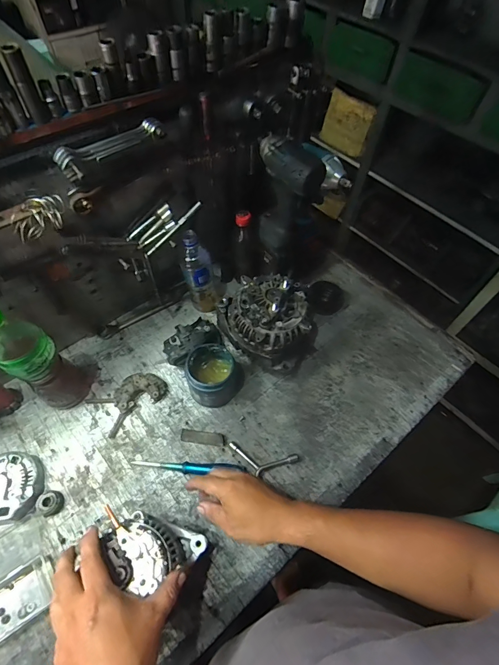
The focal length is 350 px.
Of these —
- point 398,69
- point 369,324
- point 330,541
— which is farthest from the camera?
point 398,69

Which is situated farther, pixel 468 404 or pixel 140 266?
pixel 468 404

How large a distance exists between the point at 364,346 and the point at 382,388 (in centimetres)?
10.3

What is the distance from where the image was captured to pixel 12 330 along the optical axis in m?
0.51

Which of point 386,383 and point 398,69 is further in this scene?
point 398,69

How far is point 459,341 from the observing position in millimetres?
1344

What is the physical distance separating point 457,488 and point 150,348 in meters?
1.57

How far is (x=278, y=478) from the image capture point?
631 millimetres

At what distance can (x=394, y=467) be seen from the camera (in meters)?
1.70

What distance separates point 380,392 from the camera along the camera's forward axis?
0.74 m

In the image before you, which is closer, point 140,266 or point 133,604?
point 133,604

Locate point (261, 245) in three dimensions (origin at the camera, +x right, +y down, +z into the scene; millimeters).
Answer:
(27, -194, 784)

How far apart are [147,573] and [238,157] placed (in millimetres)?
675

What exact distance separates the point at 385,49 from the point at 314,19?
30.4cm

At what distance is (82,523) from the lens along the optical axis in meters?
0.58

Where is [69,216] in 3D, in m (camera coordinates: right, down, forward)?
(-0.276, -0.178, 0.542)

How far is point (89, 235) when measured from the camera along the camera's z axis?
1.875 ft

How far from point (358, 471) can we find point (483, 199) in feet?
4.31

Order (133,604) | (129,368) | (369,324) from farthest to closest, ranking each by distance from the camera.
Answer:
(369,324)
(129,368)
(133,604)

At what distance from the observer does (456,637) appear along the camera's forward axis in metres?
0.24

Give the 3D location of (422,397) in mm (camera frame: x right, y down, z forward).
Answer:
(359, 136, 731)

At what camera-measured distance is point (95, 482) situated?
0.62 meters

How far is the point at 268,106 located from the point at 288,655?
2.491 feet
